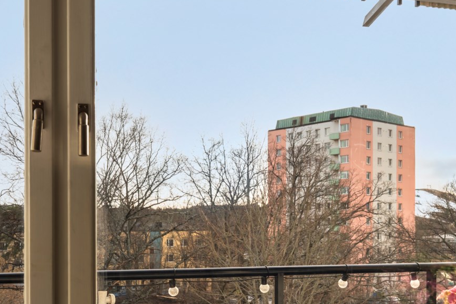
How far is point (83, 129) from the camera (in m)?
1.040
